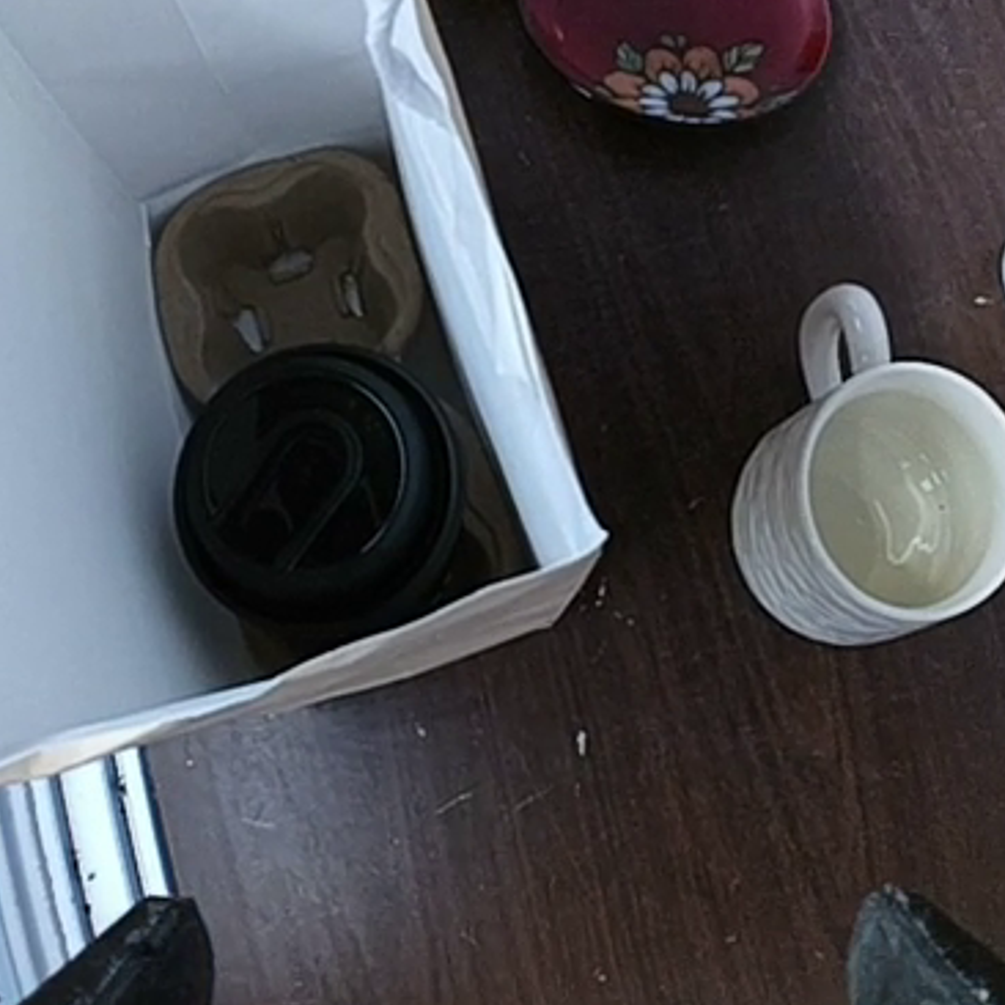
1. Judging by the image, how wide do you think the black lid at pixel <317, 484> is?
Around 8.4cm
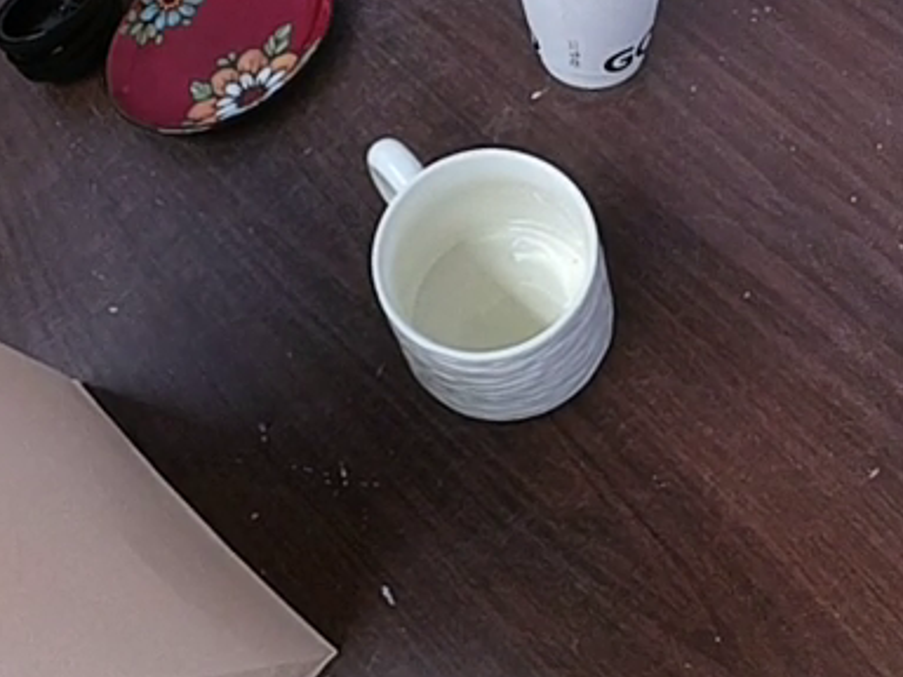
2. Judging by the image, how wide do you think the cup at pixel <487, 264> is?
Around 8.9cm
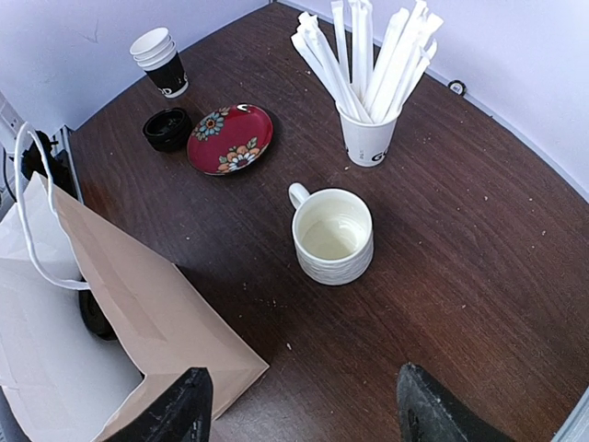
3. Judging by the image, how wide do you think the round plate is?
Around 15.4cm
